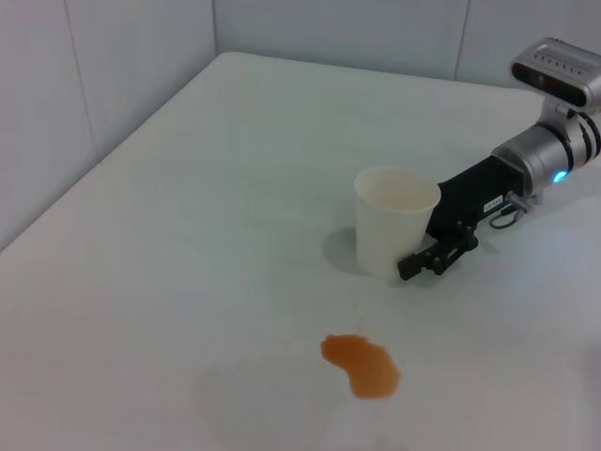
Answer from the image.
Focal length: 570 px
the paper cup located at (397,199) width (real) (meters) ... 0.06
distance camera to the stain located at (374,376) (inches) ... 17
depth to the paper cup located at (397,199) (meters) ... 0.52
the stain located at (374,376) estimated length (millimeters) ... 63
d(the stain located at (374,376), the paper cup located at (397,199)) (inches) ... 7
